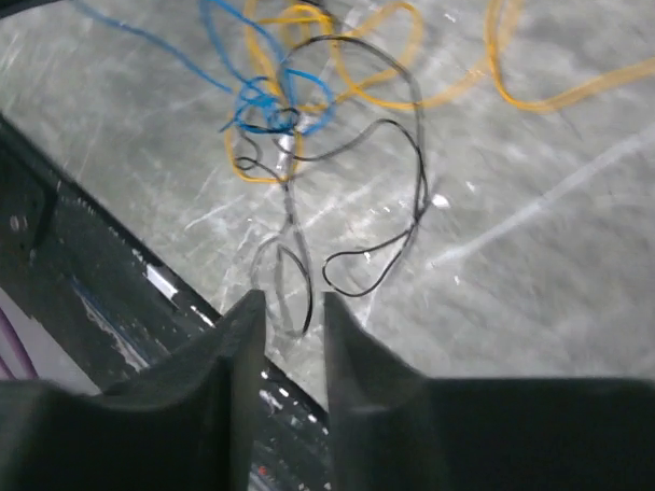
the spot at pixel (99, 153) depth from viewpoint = 0.322 metres
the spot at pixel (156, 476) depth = 0.047 metres
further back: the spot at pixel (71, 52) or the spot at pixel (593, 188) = The spot at pixel (71, 52)
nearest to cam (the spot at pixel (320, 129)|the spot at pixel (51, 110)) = The spot at pixel (320, 129)
